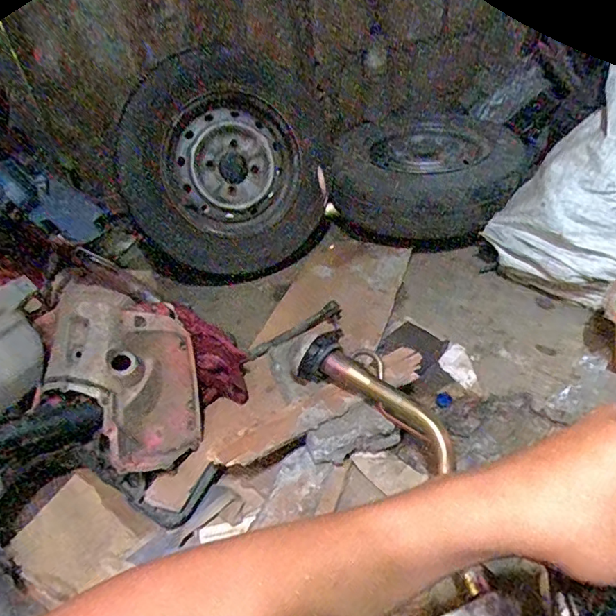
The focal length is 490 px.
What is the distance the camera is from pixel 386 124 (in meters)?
1.417

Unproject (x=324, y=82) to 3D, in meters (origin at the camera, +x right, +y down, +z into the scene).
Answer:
(0.047, -0.620, 1.349)

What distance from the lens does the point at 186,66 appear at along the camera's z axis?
1016 mm

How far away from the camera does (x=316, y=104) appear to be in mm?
1346

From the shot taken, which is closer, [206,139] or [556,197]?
[556,197]

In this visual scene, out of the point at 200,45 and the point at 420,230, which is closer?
the point at 200,45

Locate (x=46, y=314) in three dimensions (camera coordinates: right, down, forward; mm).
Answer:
(-510, 13, 956)

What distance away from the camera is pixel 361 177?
1.408m

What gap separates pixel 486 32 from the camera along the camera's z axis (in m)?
1.402

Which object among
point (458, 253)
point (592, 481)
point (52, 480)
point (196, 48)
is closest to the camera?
point (592, 481)

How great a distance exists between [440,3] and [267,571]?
1507 mm

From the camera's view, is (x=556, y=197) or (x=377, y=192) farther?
(x=377, y=192)

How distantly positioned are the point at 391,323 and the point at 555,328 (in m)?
0.367

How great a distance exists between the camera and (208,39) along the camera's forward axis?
1.027m

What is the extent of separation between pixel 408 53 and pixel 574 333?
0.883 m

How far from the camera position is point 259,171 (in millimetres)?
1285

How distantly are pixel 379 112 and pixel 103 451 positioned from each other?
112.6 centimetres

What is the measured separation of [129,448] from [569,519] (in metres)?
0.763

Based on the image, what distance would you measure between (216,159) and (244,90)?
0.591ft

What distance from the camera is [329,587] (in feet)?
0.743

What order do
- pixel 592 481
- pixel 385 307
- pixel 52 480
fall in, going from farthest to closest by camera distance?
pixel 385 307
pixel 52 480
pixel 592 481

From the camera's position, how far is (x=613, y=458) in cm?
22.5

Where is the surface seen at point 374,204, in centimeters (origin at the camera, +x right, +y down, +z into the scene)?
(18.9, -29.4, 140.0)
